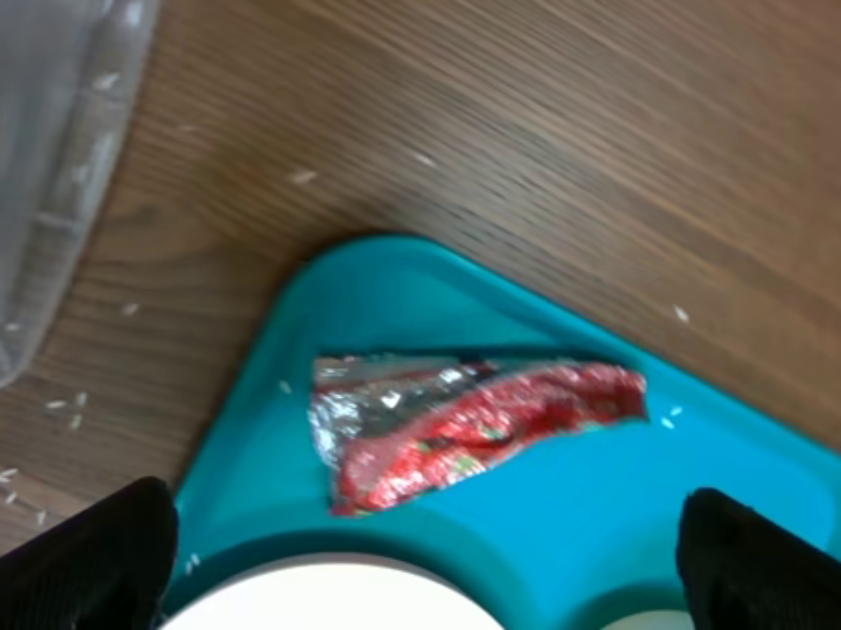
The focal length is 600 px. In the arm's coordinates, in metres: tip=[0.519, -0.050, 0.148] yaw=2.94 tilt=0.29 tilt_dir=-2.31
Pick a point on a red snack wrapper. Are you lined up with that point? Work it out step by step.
Red snack wrapper: at (421, 419)
Going straight down, the gripper lands at: (370, 308)
Gap right in the image ≈ 0.017 m
Gap up in the image ≈ -0.037 m
Image right, in the arm's axes = (cos(yaw), sin(yaw)) = (cos(2.94), sin(2.94)) = (-0.980, 0.200)
Image up, in the arm's axes = (-sin(yaw), cos(yaw)) = (-0.200, -0.980)
Move = gap right × image right + gap up × image up = 0.017 × (-0.980, 0.200) + (-0.037) × (-0.200, -0.980) = (-0.009, 0.040) m
New position = tip + move = (0.519, -0.050) + (-0.009, 0.040) = (0.510, -0.010) m
Length of the move = √((-0.009)² + 0.040²) = 0.041 m
Lined up (within 0.02 m)? 0.041 ≥ 0.02, so no
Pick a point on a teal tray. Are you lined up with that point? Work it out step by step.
Teal tray: at (545, 536)
Going straight down, the gripper lands at: (370, 308)
Gap right in the image ≈ 0.077 m
Gap up in the image ≈ -0.109 m
Image right, in the arm's axes = (cos(yaw), sin(yaw)) = (cos(2.94), sin(2.94)) = (-0.980, 0.200)
Image up, in the arm's axes = (-sin(yaw), cos(yaw)) = (-0.200, -0.980)
Move = gap right × image right + gap up × image up = 0.077 × (-0.980, 0.200) + (-0.109) × (-0.200, -0.980) = (-0.054, 0.122) m
New position = tip + move = (0.519, -0.050) + (-0.054, 0.122) = (0.465, 0.072) m
Length of the move = √((-0.054)² + 0.122²) = 0.133 m
Lined up (within 0.02 m)? 0.133 ≥ 0.02, so no
